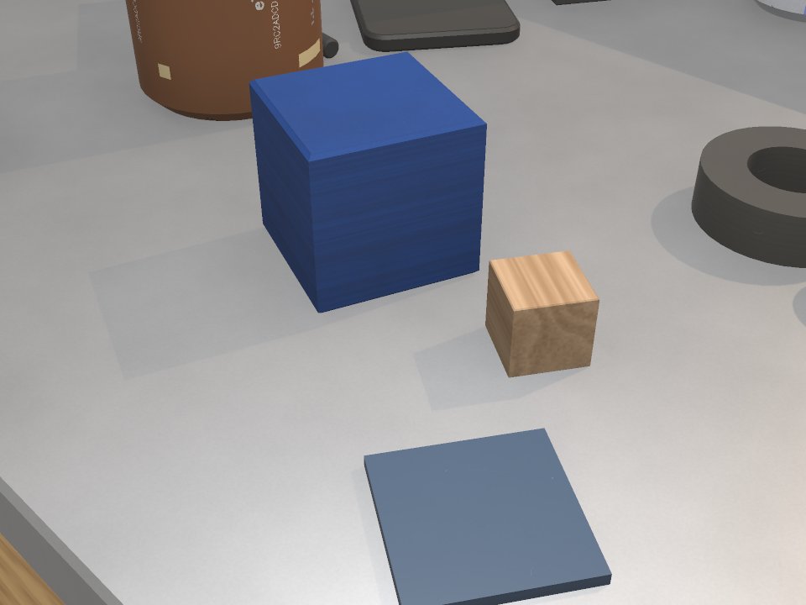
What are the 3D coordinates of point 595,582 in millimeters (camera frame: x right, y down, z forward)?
(44, 64, 232)

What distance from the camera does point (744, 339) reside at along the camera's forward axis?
30.5cm

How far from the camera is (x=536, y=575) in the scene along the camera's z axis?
23.1cm

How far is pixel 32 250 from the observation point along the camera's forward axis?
34.2 cm

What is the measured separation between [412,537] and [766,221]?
166mm

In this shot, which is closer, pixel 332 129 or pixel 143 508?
pixel 143 508

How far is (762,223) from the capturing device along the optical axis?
0.33 metres

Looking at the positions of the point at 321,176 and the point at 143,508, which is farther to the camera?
the point at 321,176

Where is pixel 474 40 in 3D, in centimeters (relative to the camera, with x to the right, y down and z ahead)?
(3.3, -12.2, 47.5)

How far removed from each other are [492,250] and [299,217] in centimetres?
7.2

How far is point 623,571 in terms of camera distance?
0.776 feet

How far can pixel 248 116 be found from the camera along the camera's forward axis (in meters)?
0.42

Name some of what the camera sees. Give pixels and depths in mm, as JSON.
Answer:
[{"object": "cube", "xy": [541, 313], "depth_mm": 278}, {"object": "tile", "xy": [483, 522], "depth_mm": 244}]

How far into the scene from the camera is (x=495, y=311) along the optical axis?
29.5 cm

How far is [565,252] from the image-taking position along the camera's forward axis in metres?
0.30

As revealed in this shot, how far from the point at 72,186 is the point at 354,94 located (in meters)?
0.13

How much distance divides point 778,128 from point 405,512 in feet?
0.71
